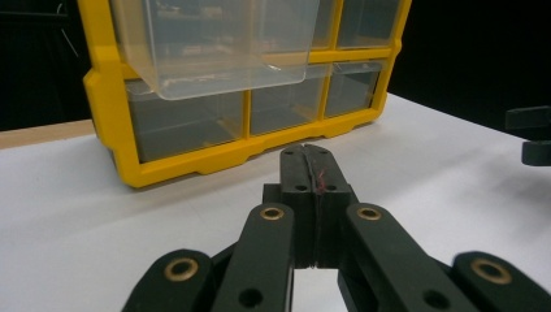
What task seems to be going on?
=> A robot gripper seems to be working with a drawer cabinet that has one drawer pulled out.
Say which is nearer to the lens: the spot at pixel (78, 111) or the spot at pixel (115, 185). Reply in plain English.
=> The closer one is the spot at pixel (115, 185).
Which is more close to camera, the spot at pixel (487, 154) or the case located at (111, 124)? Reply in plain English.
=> Closer: the case located at (111, 124)
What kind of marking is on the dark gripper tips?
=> A small reddish mark
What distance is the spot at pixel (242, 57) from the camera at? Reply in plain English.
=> 188 mm, roughly.
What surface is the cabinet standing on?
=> A plain white tabletop
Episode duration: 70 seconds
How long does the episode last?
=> 70 seconds
